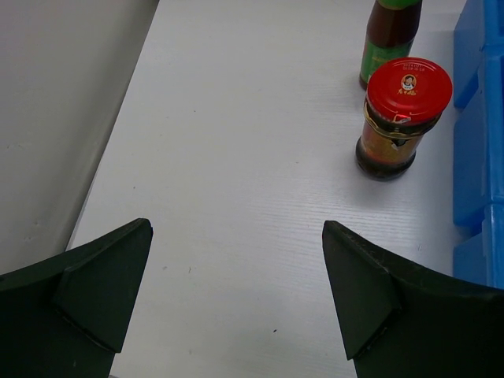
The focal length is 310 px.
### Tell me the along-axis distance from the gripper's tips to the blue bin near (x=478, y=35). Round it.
24 cm from the fingertips.

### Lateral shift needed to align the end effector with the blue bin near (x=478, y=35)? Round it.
Estimate: 24 cm to the right.

